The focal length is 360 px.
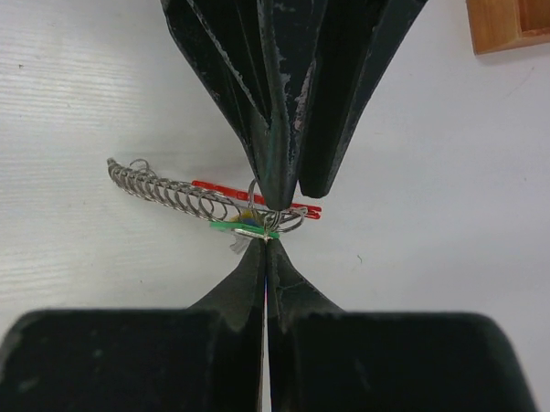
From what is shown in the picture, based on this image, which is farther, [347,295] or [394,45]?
[347,295]

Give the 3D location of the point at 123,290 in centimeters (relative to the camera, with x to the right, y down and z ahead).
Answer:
(-11.5, 6.5, 26.9)

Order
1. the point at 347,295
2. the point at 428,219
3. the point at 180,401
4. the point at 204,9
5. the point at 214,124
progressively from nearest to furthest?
the point at 180,401, the point at 204,9, the point at 214,124, the point at 347,295, the point at 428,219

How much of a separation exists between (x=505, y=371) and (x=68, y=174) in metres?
0.278

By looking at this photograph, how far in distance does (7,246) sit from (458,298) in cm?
42.6

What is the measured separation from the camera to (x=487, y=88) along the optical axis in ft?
1.301

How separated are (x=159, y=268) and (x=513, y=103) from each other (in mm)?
427

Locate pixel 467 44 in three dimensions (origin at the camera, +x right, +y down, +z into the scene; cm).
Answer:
(20.7, -17.4, 38.2)

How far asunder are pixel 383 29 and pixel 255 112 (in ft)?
0.148

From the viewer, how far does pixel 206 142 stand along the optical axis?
28.5 cm

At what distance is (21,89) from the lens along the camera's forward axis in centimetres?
23.7

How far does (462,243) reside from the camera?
396mm

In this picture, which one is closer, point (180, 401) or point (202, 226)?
point (180, 401)

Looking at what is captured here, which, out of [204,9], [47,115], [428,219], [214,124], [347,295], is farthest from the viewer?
[428,219]

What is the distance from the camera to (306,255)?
0.324 m

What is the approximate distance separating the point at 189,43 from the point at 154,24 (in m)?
0.180

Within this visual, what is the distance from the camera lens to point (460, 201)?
39.2cm

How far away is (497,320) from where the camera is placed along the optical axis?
42.5 cm

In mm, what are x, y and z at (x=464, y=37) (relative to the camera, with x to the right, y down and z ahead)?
(203, -180, 380)

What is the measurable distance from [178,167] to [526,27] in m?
0.420

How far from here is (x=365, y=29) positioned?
0.297 feet

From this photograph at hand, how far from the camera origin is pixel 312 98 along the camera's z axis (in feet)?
0.377

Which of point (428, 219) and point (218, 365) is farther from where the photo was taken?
point (428, 219)
